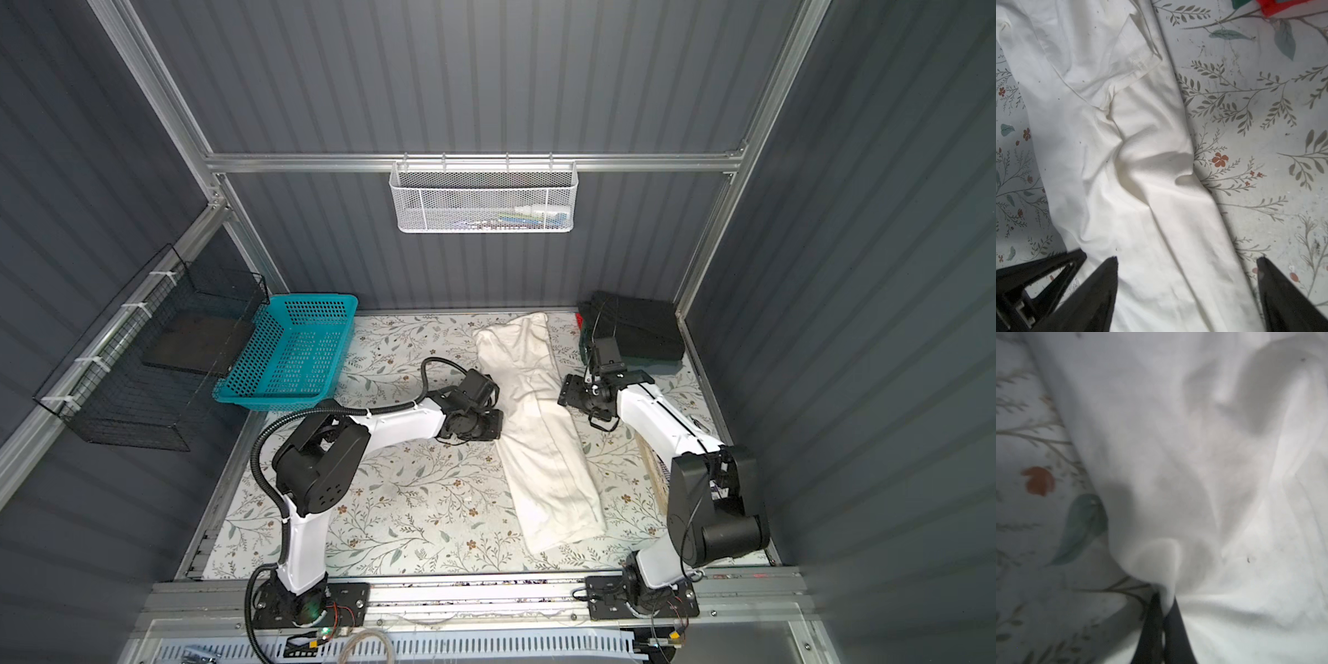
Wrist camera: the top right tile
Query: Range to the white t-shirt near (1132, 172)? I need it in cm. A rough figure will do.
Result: 20
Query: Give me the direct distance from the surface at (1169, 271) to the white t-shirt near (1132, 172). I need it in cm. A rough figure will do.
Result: 11
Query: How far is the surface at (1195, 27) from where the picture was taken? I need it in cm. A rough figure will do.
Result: 18
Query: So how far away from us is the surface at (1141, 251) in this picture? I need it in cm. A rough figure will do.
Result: 21
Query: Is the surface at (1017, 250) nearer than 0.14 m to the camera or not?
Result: No.
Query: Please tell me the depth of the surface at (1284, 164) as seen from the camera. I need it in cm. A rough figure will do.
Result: 15
